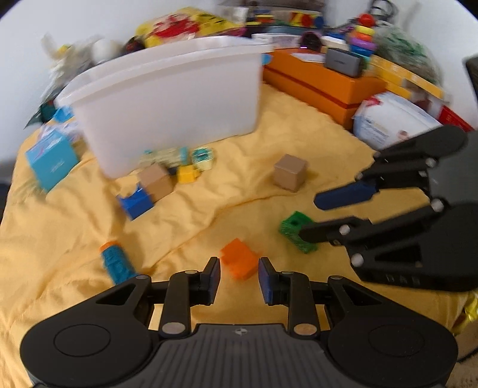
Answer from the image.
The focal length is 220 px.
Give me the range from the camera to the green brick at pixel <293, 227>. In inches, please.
7.9

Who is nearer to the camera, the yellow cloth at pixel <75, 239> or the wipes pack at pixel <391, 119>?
yellow cloth

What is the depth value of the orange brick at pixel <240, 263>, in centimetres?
18.3

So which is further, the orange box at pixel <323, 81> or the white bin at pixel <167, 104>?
orange box

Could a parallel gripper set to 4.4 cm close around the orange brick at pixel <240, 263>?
yes

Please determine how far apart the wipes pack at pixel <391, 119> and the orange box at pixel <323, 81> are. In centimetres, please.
14.4

